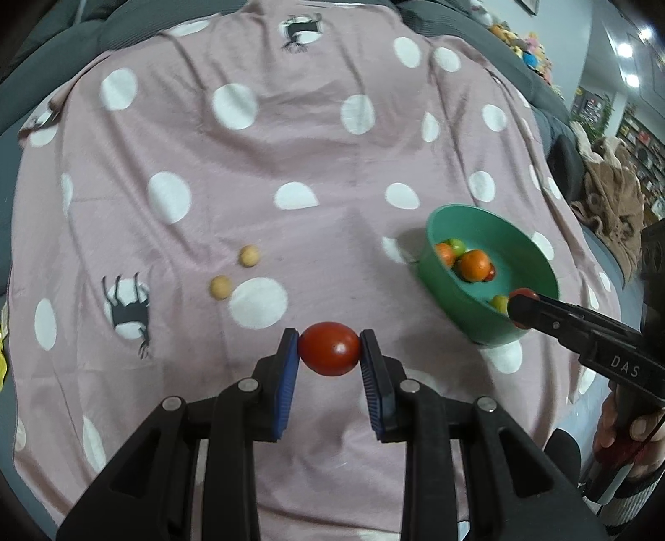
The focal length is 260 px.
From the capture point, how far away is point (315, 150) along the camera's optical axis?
1.241 ft

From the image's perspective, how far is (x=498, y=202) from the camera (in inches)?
18.18

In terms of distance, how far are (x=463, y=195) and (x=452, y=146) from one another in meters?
0.116

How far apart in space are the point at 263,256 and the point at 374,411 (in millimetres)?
287

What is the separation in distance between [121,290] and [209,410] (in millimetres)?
261

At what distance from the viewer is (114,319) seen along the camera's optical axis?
0.210 m

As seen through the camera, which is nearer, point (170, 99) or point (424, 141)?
point (170, 99)

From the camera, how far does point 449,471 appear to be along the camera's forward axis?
0.140 ft

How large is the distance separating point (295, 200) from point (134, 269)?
0.845 feet

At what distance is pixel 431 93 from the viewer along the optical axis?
441 mm

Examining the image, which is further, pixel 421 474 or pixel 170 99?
pixel 170 99

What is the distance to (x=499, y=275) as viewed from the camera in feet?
1.133

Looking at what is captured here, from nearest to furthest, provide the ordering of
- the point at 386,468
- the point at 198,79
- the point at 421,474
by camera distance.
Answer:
1. the point at 421,474
2. the point at 386,468
3. the point at 198,79

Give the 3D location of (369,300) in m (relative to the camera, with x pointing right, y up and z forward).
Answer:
(0.043, -0.035, 0.294)

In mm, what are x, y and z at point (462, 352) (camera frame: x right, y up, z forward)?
(130, -81, 224)

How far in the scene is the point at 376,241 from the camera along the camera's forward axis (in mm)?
327

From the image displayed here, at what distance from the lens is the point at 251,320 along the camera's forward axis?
0.272 metres

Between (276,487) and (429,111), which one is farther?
(429,111)

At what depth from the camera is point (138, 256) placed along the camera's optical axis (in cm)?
24.8

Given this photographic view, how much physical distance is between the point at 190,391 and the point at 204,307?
0.107 meters

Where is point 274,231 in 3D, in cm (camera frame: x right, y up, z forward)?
(-8.0, 5.4, 34.3)

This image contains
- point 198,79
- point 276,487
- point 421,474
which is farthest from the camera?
point 198,79

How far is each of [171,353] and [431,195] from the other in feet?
1.666
